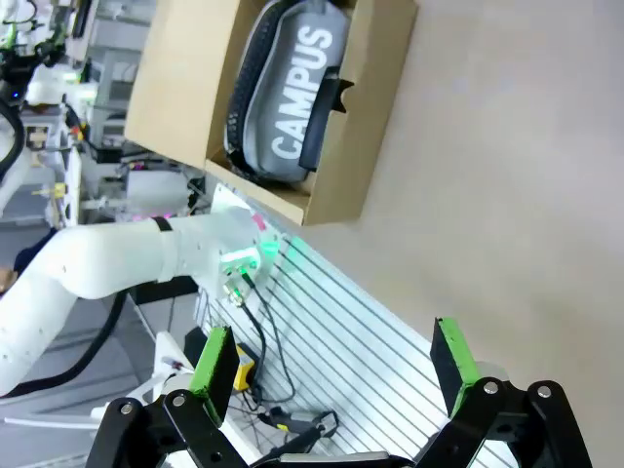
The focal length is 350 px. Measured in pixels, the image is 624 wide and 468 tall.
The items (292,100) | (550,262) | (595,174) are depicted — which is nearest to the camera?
(595,174)

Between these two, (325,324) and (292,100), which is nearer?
(292,100)

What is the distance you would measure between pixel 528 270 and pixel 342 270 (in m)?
0.192

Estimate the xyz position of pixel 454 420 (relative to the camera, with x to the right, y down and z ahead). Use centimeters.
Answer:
(3.7, 4.6, 7.9)

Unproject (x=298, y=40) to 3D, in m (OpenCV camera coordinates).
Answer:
(-0.013, -0.193, 0.301)

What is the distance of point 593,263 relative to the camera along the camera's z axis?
226 mm

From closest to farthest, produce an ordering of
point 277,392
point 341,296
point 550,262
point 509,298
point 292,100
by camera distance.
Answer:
point 550,262, point 509,298, point 292,100, point 341,296, point 277,392

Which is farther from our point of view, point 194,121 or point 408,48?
point 194,121

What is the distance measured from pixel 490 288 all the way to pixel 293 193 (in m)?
0.207

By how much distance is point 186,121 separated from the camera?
0.361m

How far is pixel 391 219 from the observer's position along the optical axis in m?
0.336

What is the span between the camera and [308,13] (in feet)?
0.954

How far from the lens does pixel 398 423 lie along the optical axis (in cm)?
53.6

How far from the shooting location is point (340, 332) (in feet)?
1.901

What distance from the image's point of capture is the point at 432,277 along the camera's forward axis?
32.0cm

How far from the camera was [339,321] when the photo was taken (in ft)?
1.896

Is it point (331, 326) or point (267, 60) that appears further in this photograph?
point (331, 326)

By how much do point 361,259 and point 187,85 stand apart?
10.61 inches

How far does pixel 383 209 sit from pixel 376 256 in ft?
0.161

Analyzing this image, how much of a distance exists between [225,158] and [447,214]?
23.1cm

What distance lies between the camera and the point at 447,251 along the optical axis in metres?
0.307

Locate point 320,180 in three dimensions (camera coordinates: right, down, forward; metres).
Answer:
(0.007, -0.050, 0.285)

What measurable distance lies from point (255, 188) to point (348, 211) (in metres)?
0.091
